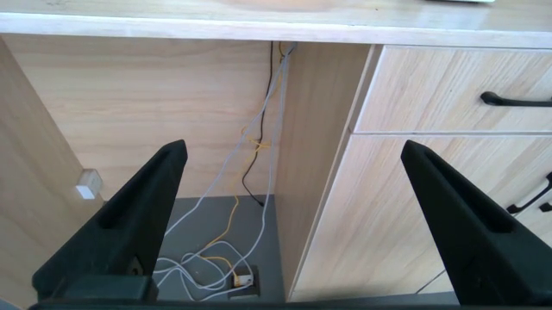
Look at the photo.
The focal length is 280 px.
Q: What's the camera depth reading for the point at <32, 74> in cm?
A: Looks like 77.8 cm.
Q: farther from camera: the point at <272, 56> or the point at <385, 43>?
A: The point at <272, 56> is more distant.
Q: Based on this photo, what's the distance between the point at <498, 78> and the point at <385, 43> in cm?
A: Straight line: 17.8 cm.
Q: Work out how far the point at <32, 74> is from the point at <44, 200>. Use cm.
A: Straight line: 35.7 cm.
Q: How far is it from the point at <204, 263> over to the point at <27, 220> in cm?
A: Somewhere around 54.8 cm.
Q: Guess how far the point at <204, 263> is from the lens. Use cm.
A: It's 105.9 cm away.
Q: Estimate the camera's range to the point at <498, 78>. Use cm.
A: Approximately 36.6 cm.
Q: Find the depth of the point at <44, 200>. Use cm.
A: It's about 83.6 cm away.
